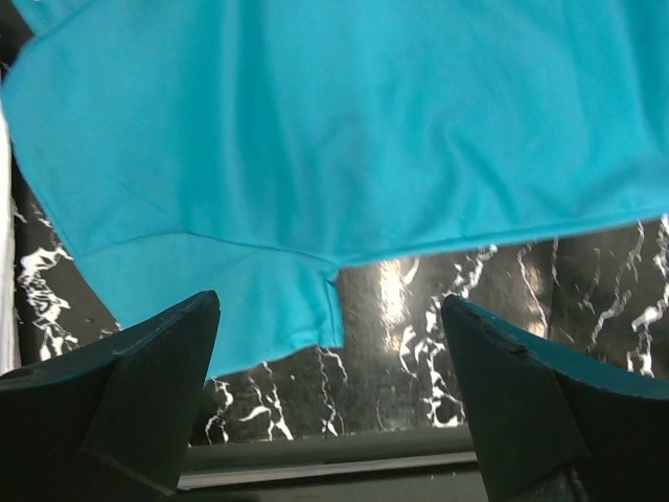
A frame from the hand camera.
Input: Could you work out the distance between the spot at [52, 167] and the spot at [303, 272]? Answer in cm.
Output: 16.7
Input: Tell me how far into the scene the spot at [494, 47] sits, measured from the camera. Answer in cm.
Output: 24.1
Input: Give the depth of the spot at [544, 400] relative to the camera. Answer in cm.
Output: 8.0
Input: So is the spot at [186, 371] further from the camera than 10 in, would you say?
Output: no
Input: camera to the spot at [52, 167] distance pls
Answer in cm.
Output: 24.8
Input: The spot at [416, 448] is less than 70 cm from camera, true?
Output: yes
